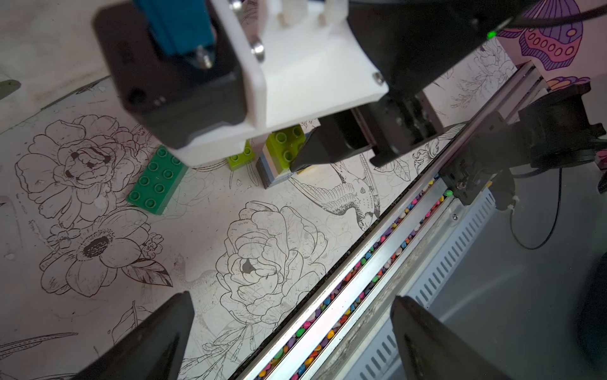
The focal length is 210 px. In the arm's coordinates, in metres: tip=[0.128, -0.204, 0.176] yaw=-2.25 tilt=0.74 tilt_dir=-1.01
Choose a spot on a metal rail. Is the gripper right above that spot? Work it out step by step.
Metal rail: at (361, 286)
Going straight down, the gripper lands at: (254, 264)
Error right in the image ≈ 0.142 m
Error up in the image ≈ -0.032 m
Image right, in the arm's axes = (cos(yaw), sin(yaw)) = (cos(-2.25), sin(-2.25)) = (-0.628, -0.778)
Image up, in the arm's axes = (-sin(yaw), cos(yaw)) = (0.778, -0.628)
Move = error right · image right + error up · image up = 0.142 · (-0.628, -0.778) + (-0.032) · (0.778, -0.628) = (-0.114, -0.090) m
Goal = tip + move = (0.128, -0.204) + (-0.114, -0.090) = (0.014, -0.294) m
Length of the move = √((-0.114)² + (-0.090)²) = 0.145 m
Lined up (within 0.02 m)? 0.145 ≥ 0.02, so no
